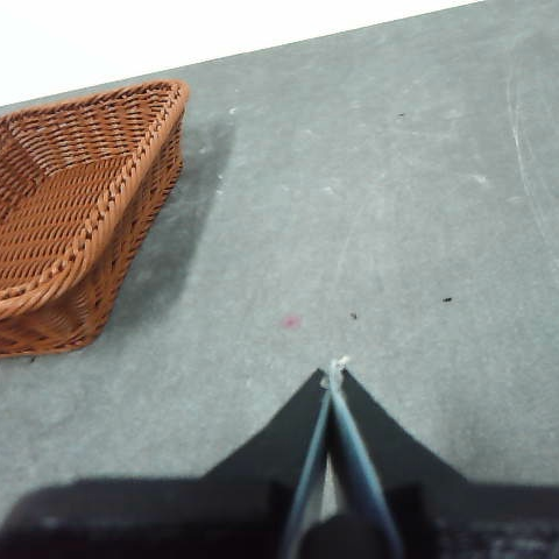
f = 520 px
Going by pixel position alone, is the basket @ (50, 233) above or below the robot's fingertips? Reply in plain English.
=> The basket @ (50, 233) appears above the robot's fingertips in the photo.
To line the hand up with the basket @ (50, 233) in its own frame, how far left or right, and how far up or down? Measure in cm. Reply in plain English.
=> The sideways and vertical offset from the gripper's axis to the basket @ (50, 233) is 22.2 centimeters to the left and 4.4 centimeters down.
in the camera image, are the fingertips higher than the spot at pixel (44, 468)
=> Yes.
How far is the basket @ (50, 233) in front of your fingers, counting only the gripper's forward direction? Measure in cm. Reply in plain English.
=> The fingertips would draw even with the basket @ (50, 233) after a forward move of 28.1 centimeters.
